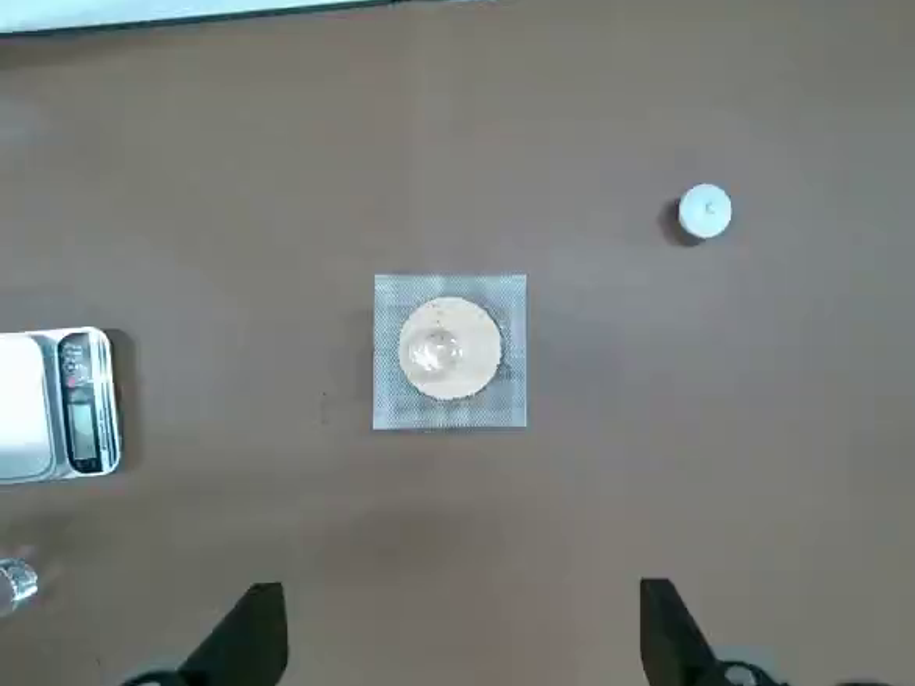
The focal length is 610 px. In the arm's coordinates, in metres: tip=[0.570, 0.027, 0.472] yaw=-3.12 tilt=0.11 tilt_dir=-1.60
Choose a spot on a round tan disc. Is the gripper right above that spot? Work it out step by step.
Round tan disc: pixel (448, 338)
Where the gripper would land: (492, 425)
Offset right in the image ≈ -0.033 m
Offset up in the image ≈ 0.082 m
Image right, in the arm's axes = (cos(yaw), sin(yaw)) = (cos(-3.12), sin(-3.12)) = (-1.000, -0.022)
Image up, in the arm's axes = (-sin(yaw), cos(yaw)) = (0.022, -1.000)
Move = offset right * image right + offset up * image up = -0.033 * (-1.000, -0.022) + 0.082 * (0.022, -1.000) = (0.035, -0.081) m
Target = tip + move = (0.570, 0.027) + (0.035, -0.081) = (0.605, -0.054) m
Distance to move = sqrt(0.035^2 + (-0.081)^2) = 0.088 m
Lined up (within 0.02 m)? 0.088 >= 0.02, so no
